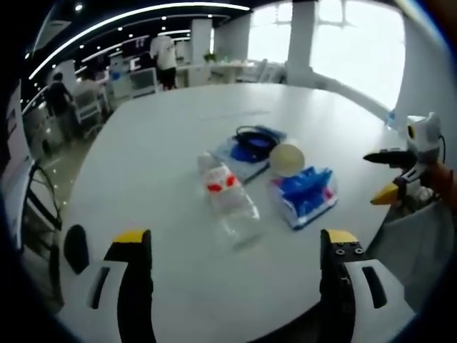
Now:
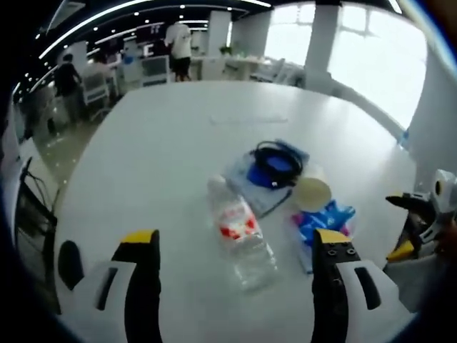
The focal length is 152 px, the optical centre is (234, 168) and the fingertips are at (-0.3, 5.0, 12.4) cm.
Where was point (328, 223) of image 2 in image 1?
[307, 184]
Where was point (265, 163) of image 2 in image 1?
[246, 143]
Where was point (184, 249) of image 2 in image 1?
[179, 215]
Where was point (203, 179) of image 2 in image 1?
[193, 160]
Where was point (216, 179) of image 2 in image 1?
[204, 154]
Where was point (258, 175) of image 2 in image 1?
[240, 153]
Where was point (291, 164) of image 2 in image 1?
[269, 141]
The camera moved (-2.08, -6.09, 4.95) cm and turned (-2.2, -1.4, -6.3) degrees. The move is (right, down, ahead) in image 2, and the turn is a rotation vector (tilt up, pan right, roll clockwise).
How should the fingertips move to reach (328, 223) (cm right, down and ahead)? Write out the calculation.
In image 1: (307, 184)
Lens distortion: too large to triangulate
Depth: about 22.1 cm
Right of the camera: about 16.8 cm
Down from the camera: about 9.9 cm
From the fingertips = (right, down, depth) - fingertips = (16.8, 9.9, 22.1) - (-0.3, 5.0, 12.4) = (17.1, 4.9, 9.7) cm
Between the fingers? no
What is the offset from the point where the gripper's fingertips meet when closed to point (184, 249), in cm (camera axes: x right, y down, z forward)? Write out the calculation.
In image 1: (179, 215)
Lens distortion: too large to triangulate
Depth: about 19.1 cm
Right of the camera: about -7.3 cm
Down from the camera: about 11.8 cm
From the fingertips = (right, down, depth) - fingertips = (-7.3, 11.8, 19.1) - (-0.3, 5.0, 12.4) = (-7.0, 6.8, 6.7) cm
Between the fingers? no
